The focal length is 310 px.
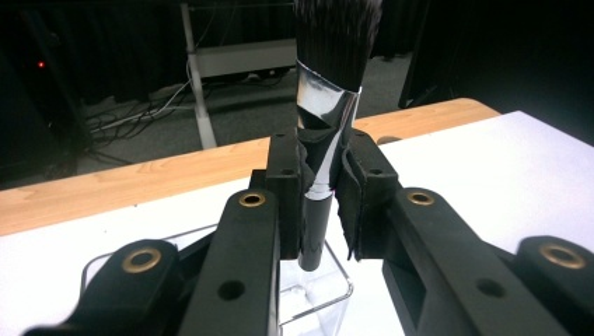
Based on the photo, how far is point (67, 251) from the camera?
273 mm

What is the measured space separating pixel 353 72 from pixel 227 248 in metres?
0.05

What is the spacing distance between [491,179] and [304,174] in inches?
14.39

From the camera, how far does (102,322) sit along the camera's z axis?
47 mm

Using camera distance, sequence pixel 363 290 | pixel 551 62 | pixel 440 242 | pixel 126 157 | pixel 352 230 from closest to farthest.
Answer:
1. pixel 440 242
2. pixel 352 230
3. pixel 363 290
4. pixel 551 62
5. pixel 126 157

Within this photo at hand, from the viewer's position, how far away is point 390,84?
212.4 cm

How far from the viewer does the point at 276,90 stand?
205.4 cm

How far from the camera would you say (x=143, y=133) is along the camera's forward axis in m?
1.63

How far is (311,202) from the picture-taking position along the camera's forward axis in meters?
0.10

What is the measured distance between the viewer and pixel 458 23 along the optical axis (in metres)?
1.17

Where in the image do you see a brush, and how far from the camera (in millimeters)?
(322, 105), 86 millimeters

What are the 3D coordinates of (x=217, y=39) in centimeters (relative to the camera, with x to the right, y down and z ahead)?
(-45.2, -73.2, 172.8)

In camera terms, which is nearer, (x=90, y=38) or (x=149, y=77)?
(x=90, y=38)

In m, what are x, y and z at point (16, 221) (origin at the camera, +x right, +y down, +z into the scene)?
(-0.294, 0.056, 0.316)

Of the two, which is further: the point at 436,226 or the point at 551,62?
the point at 551,62

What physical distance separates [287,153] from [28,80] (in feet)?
4.61

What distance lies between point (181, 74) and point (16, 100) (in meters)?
1.01

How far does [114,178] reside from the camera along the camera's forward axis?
1.231 ft
